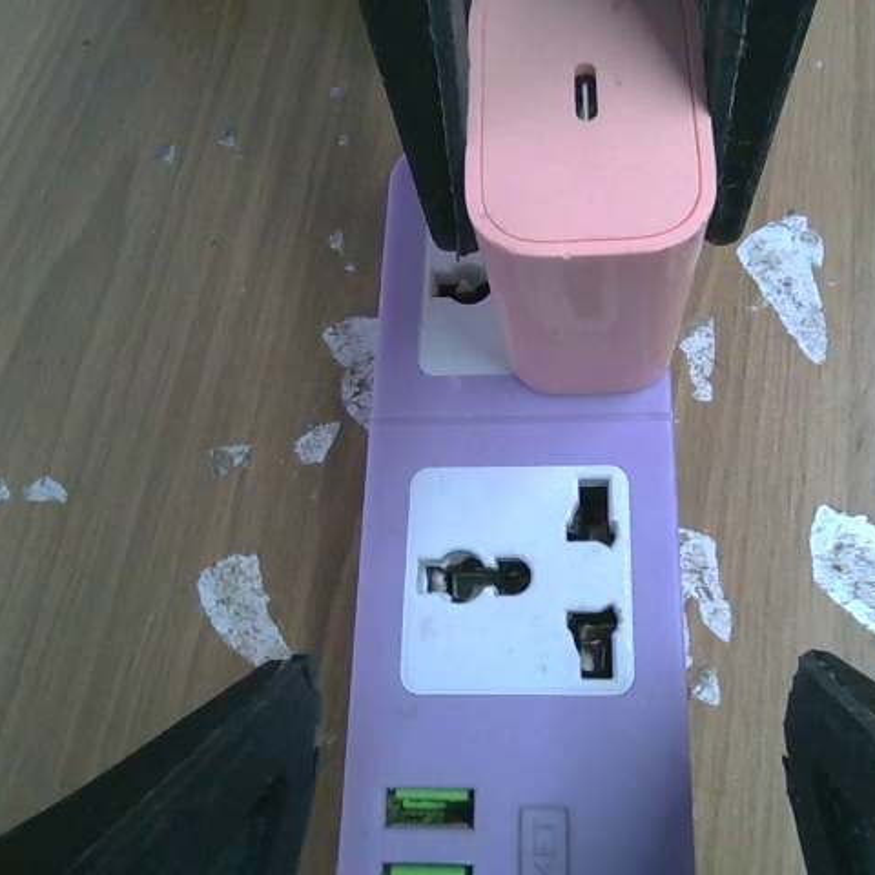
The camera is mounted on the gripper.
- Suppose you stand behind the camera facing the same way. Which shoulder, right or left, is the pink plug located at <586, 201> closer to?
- Right.
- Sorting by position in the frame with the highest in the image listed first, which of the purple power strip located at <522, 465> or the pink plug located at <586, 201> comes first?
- The pink plug.
